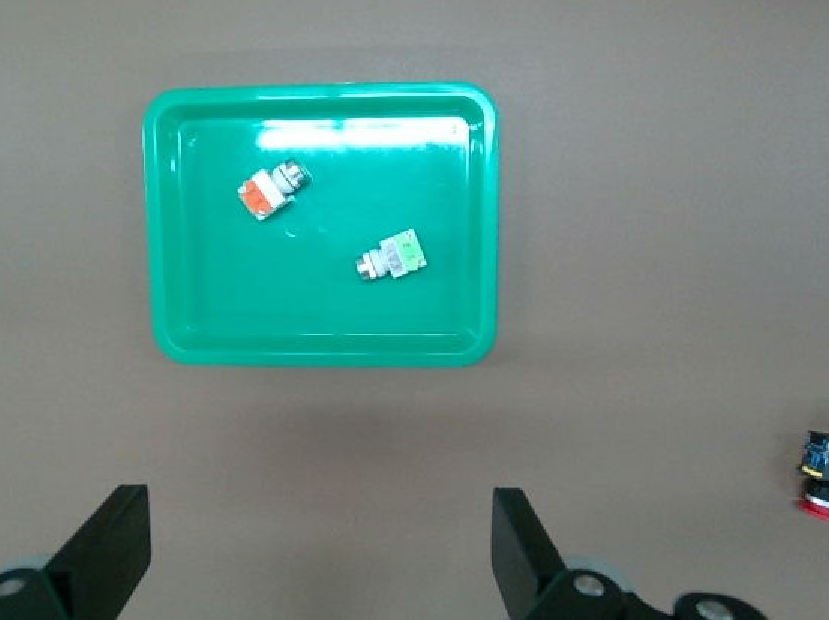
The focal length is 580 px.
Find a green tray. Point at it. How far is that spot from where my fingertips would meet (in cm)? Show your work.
Where the fingertips would meet: pixel (323, 500), depth ≈ 16.4 cm
Green tray: pixel (270, 292), depth ≈ 58.6 cm
Forward = object depth - fingertip depth = 58.6 - 16.4 = 42.2 cm
Right of the fingertips ≈ -8.0 cm
Down from the fingertips ≈ -5.0 cm
Distance = √(forward² + right² + down²) = √(42.2² + (-8.0)² + (-5.0)²) = 43.2 cm
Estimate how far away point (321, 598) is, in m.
0.622
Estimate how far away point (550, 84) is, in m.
0.542
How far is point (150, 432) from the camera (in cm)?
61.3
